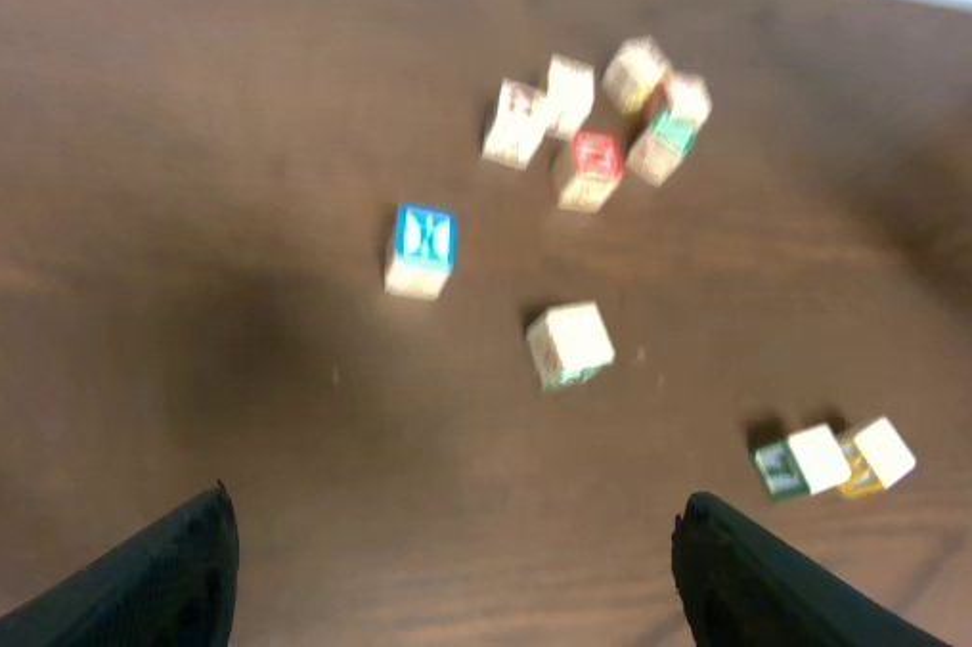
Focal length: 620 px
In top-left-origin pixel coordinates, is the y of the green-bordered white block at (800,464) minus the y of the bright blue block at (425,228) negative or positive?
positive
If the green-bordered white block at (800,464) stays put and the bright blue block at (425,228) is nudged sideways toward it, is the bright blue block at (425,228) nudged left or right?
right
If a wiper moved rightward across the whole photo, which would it pass later, the bright blue block at (425,228) or the green-bordered white block at (800,464)?
the green-bordered white block
In OpenGL-style texture coordinates with v = 0 at the bottom of the image, which has the greater v, the bright blue block at (425,228) or the green-bordered white block at (800,464)?
the bright blue block
